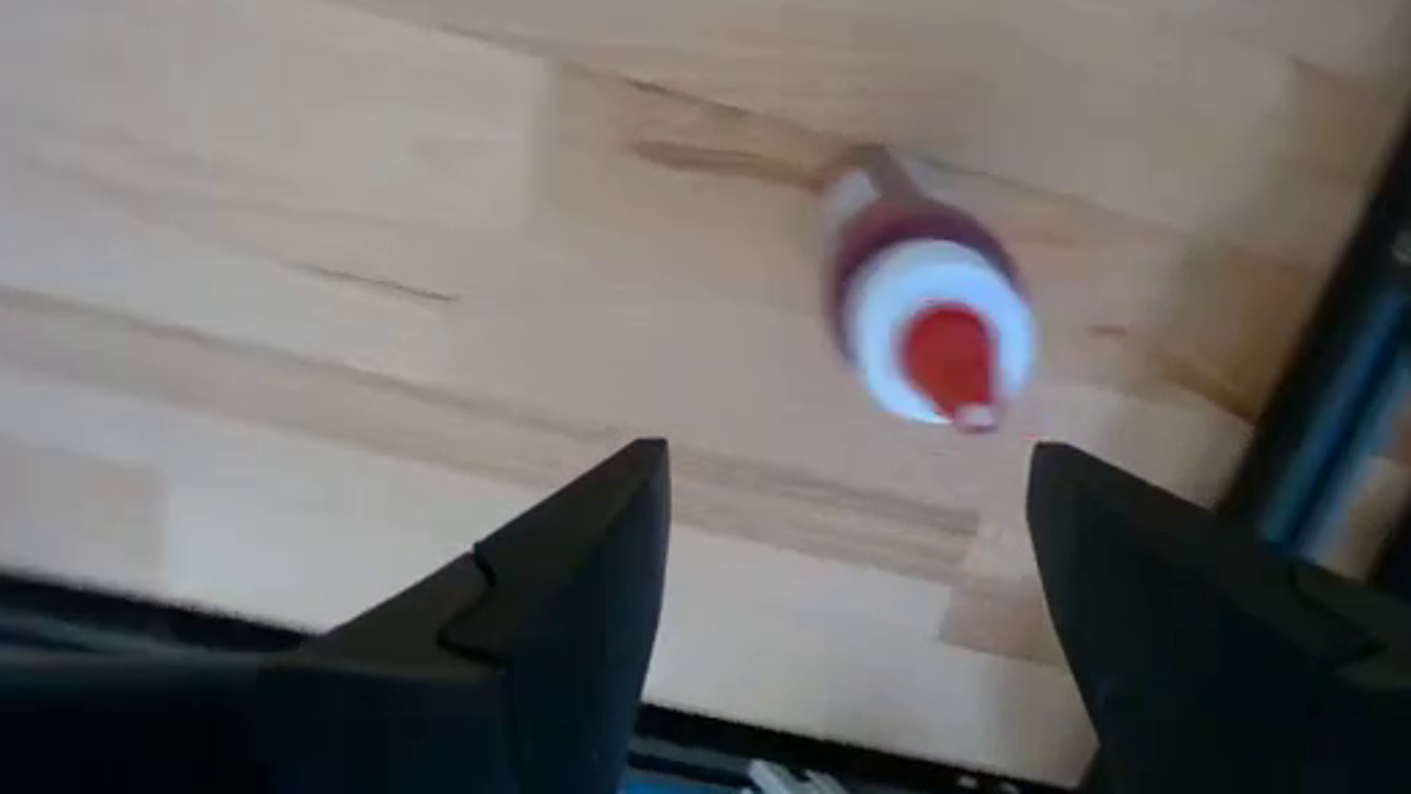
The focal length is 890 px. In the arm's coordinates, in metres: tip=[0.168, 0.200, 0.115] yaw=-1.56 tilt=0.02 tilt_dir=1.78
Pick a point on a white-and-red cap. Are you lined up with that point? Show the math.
White-and-red cap: pixel (918, 315)
Where the gripper would land: (845, 362)
Offset right in the image ≈ 0.010 m
Offset up in the image ≈ 0.010 m
Image right, in the arm's axes = (cos(yaw), sin(yaw)) = (cos(-1.56), sin(-1.56)) = (0.011, -1.000)
Image up, in the arm's axes = (-sin(yaw), cos(yaw)) = (1.000, 0.011)
Move = offset right · image right + offset up · image up = 0.010 · (0.011, -1.000) + 0.010 · (1.000, 0.011) = (0.010, -0.010) m
New position = tip + move = (0.168, 0.200) + (0.010, -0.010) = (0.178, 0.190) m
Length of the move = √(0.010² + (-0.010)²) = 0.014 m
Lined up (within 0.02 m)? 0.014 < 0.02, so yes
